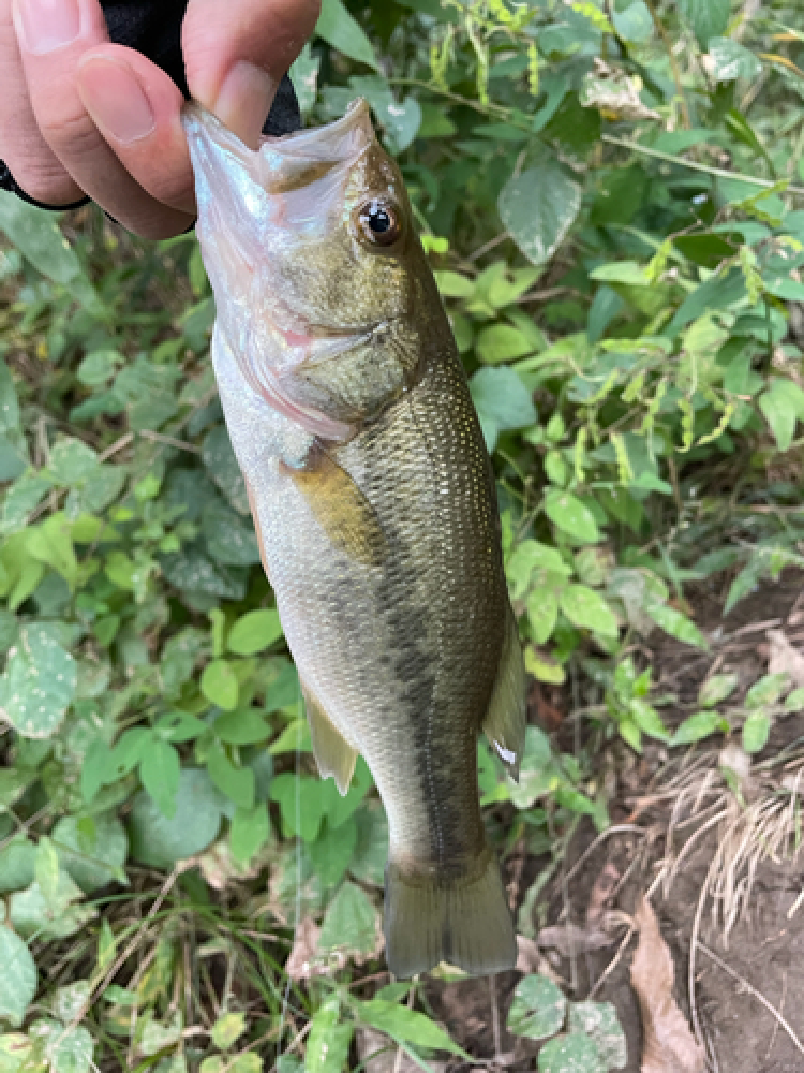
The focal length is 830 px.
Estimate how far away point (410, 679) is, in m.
0.221
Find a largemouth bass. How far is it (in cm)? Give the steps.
Pixel: (371, 507)
Edge pixels: (288, 140), (474, 971)
Size in the image = √((474 − 288)² + (971 − 140)²) = 852 px
Real size ≈ 21.5 cm
Distance from the camera = focal length × real size / size in the image = 830 × 21.5 / 852 = 20.9 cm
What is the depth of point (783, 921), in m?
0.295
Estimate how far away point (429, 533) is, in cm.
21.1
